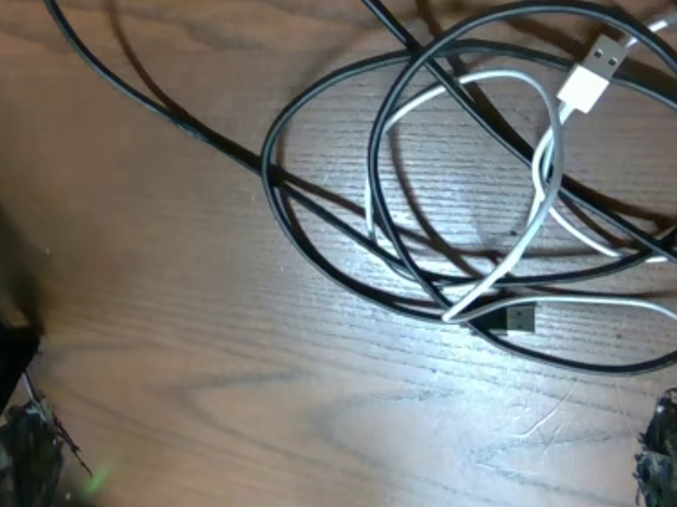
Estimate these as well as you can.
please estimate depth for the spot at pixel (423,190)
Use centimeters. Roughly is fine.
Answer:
27 centimeters
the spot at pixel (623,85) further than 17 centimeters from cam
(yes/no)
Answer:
Yes
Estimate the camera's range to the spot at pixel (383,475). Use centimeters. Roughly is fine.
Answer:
36 centimeters
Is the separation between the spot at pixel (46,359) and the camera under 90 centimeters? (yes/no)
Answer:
Yes
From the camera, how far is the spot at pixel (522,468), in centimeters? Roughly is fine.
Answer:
33 centimeters
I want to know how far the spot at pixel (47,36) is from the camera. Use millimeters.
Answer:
283 millimeters
